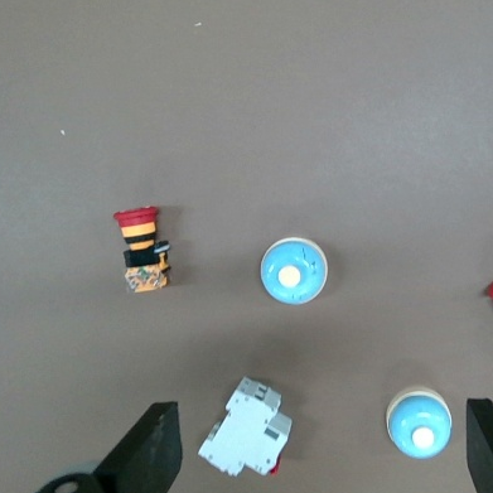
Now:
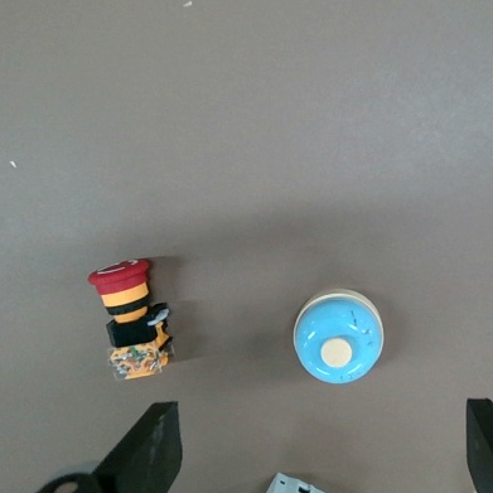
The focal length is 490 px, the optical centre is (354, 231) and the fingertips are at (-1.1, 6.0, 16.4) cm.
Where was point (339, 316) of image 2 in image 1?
[294, 253]
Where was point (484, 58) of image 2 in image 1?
[410, 73]
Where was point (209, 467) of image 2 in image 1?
[192, 368]
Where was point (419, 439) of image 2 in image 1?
[352, 354]
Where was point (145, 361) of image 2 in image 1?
[150, 279]
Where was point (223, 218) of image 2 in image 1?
[215, 180]
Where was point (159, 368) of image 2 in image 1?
[160, 286]
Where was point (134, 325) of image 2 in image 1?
[144, 252]
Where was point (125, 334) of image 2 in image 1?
[137, 258]
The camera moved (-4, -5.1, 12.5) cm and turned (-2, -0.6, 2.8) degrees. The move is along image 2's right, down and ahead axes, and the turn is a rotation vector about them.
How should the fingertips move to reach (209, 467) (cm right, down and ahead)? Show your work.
Match in image 1: (192, 368)
Lens distortion: small
Without the rotation = (192, 368) rotated by (2, 0.6, -2.8) degrees = (206, 357)
Parallax in y = 357 - 467 = -110 px
Pixels from centre = 357 - 231 = 126 px
Depth = (focal length * move down - pixels from centre * move ahead) / parallax = (490 * (-5.1) - 126 * 12.5) / (-110) = (-2499 - 1575) / (-110) = -4074 / (-110) = 37.0 cm
Right of the camera ~ -11.1 cm
Down from the camera ~ 18.0 cm
Offset = (right, down, depth) - fingertips = (-11.1, 18.0, 37.0) - (-1.1, 6.0, 16.4) = (-10.0, 12.0, 20.6) cm
If I closed now, would that point be between the fingertips? no
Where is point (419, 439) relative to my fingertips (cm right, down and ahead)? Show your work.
Match in image 1: (352, 354)
Lens distortion: small
Without the rotation = (352, 354) rotated by (2, 0.6, -2.8) degrees = (363, 336)
Parallax in y = 336 - 439 = -103 px
Pixels from centre = 336 - 231 = 105 px
Depth = (focal length * move down - pixels from centre * move ahead) / parallax = (490 * (-5.1) - 105 * 12.5) / (-103) = (-2499 - 1312.5) / (-103) = -3811.5 / (-103) = 37.0 cm
Right of the camera = (x - centre x) * depth / focal length = (419 - 354) * 37.0 / 490 = 4.9 cm
Down from the camera = (y - centre y) * depth / focal length = (439 - 231) * 37.0 / 490 = 15.7 cm
Offset = (right, down, depth) - fingertips = (4.9, 15.7, 37.0) - (-1.1, 6.0, 16.4) = (6.0, 9.7, 20.6) cm
If I closed now, would that point be between the fingertips? no
